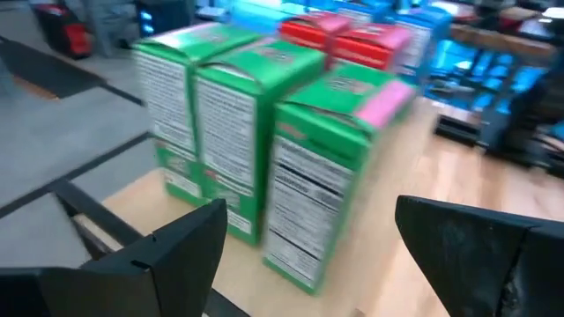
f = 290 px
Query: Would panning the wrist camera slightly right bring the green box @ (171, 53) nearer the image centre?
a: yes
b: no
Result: b
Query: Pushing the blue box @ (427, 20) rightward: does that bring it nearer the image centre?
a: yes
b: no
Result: b
